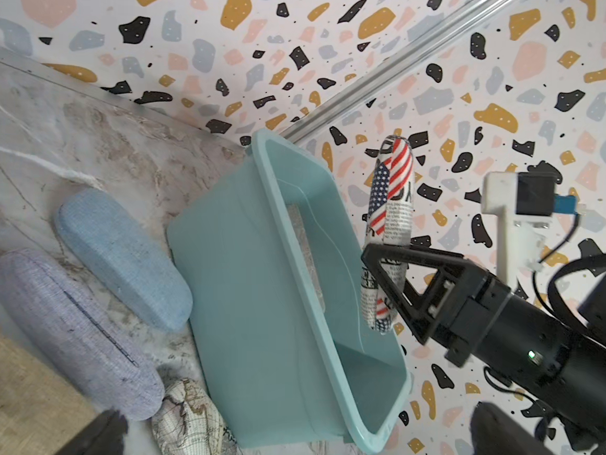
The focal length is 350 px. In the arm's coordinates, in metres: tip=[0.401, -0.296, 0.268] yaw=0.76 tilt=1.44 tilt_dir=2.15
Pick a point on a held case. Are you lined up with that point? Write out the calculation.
Held case: at (389, 203)
Spot straight below the gripper: below the image
Gap right in the image ≈ 0.105 m
Gap up in the image ≈ 0.195 m
Image right, in the arm's axes = (cos(yaw), sin(yaw)) = (cos(0.76), sin(0.76)) = (0.725, 0.689)
Image up, in the arm's axes = (-sin(yaw), cos(yaw)) = (-0.689, 0.725)
Move = gap right × image right + gap up × image up = 0.105 × (0.725, 0.689) + 0.195 × (-0.689, 0.725) = (-0.058, 0.214) m
Target = tip + move = (0.401, -0.296) + (-0.058, 0.214) = (0.343, -0.082) m
Length of the move = √((-0.058)² + 0.214²) = 0.222 m
Lined up (within 0.02 m)? 0.222 ≥ 0.02, so no
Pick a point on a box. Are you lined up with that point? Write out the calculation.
Box: at (235, 279)
Spot straight below the gripper: below the image
Gap right in the image ≈ 0.106 m
Gap up in the image ≈ 0.211 m
Image right, in the arm's axes = (cos(yaw), sin(yaw)) = (cos(0.76), sin(0.76)) = (0.725, 0.689)
Image up, in the arm's axes = (-sin(yaw), cos(yaw)) = (-0.689, 0.725)
Move = gap right × image right + gap up × image up = 0.106 × (0.725, 0.689) + 0.211 × (-0.689, 0.725) = (-0.069, 0.226) m
Target = tip + move = (0.401, -0.296) + (-0.069, 0.226) = (0.332, -0.070) m
Length of the move = √((-0.069)² + 0.226²) = 0.236 m
Lined up (within 0.02 m)? 0.236 ≥ 0.02, so no
